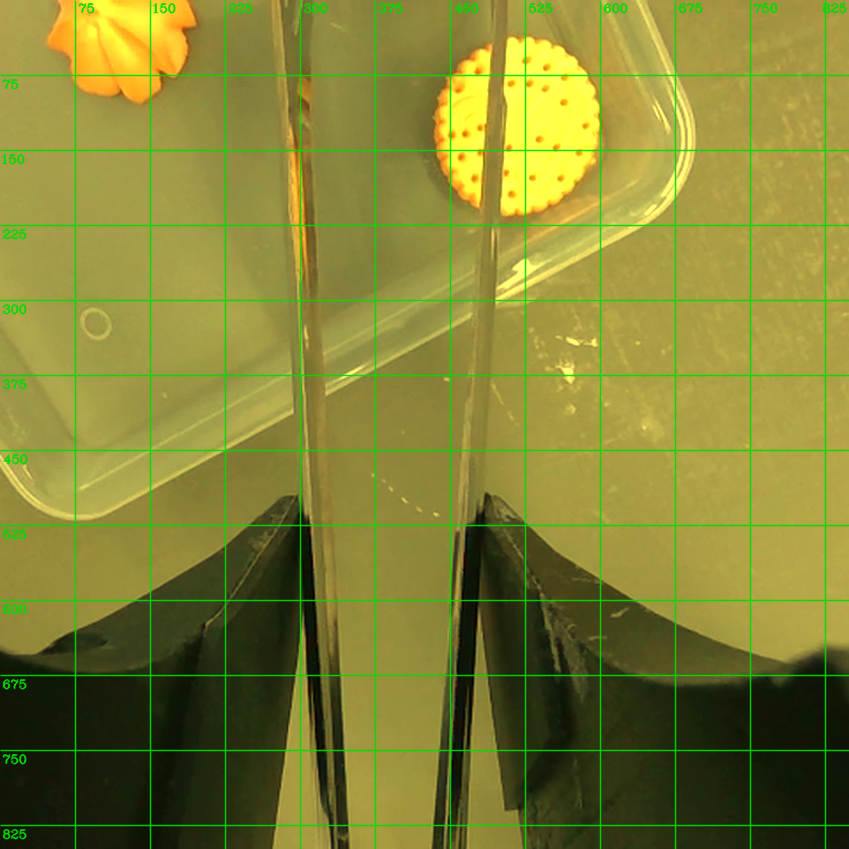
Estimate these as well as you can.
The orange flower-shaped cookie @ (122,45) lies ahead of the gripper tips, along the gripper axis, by 13.0 centimeters.
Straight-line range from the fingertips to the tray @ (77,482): 14.9 centimeters.
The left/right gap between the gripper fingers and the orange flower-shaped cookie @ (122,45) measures 7.8 centimeters left.
